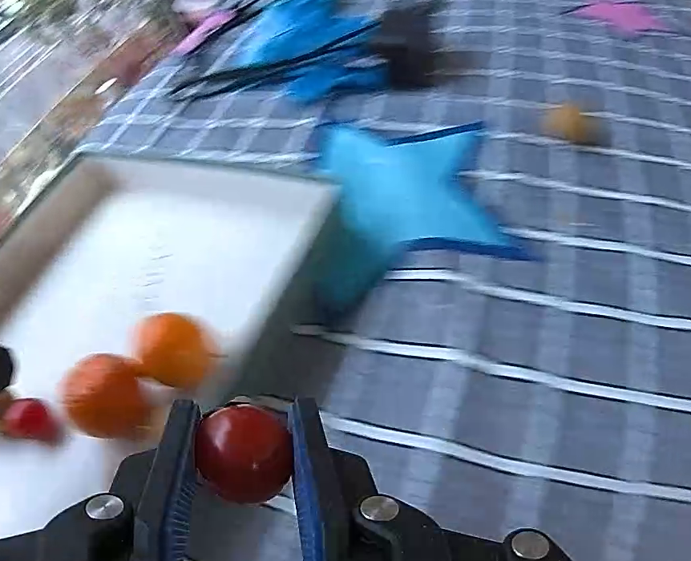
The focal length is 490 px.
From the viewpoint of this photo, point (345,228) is ten inches away.
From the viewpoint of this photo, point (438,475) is seven inches away.
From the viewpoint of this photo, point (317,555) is three inches away.
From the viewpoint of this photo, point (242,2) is nineteen inches away.
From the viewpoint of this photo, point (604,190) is ten inches away.
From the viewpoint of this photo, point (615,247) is nine inches away.
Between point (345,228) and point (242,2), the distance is fifteen inches.
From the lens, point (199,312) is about nine inches away.
